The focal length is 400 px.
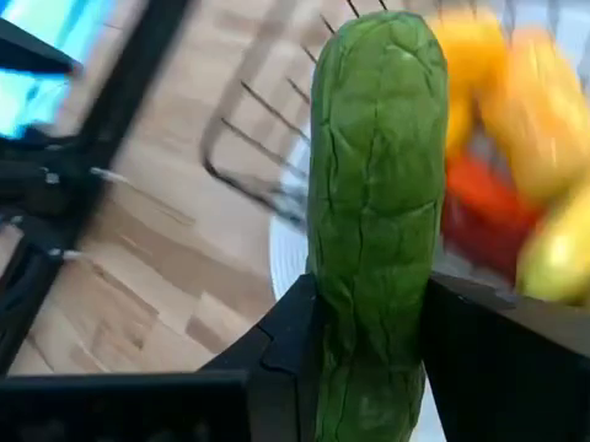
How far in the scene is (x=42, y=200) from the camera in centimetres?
47.2

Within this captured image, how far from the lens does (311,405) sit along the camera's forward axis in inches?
2.89

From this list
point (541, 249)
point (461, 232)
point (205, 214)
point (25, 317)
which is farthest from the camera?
point (25, 317)

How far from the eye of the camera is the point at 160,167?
1.543ft

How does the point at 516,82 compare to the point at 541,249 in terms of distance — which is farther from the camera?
the point at 516,82

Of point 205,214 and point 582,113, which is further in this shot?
point 205,214

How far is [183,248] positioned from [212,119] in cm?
14.6

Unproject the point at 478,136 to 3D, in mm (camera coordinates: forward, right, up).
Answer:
(298, 143, 65)

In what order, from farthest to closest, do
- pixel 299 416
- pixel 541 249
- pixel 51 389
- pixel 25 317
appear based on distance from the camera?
pixel 25 317
pixel 541 249
pixel 299 416
pixel 51 389

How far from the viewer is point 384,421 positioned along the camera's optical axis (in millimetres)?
95

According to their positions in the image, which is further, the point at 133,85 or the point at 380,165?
the point at 133,85

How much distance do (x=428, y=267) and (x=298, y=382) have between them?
4.4cm

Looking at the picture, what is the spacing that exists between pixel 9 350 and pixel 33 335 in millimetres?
35

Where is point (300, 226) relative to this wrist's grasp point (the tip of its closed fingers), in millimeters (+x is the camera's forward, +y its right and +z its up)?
(253, -13, 14)

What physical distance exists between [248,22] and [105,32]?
256 millimetres

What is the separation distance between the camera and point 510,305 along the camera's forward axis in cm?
6.7

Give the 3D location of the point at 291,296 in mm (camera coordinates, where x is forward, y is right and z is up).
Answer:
(88, 0, -17)

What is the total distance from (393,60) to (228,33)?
45.1cm

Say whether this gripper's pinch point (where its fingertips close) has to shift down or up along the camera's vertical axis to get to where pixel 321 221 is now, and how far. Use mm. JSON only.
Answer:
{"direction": "up", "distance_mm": 19}

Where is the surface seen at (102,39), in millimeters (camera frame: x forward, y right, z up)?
(585, -272, 258)

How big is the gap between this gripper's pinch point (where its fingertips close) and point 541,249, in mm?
120

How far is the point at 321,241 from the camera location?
0.088m

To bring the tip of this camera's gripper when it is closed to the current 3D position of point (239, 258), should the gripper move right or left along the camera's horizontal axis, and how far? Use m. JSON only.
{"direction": "left", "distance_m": 0.072}

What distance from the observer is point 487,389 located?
6.0cm

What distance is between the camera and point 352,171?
81 millimetres

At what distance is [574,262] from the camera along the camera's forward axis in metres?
0.170
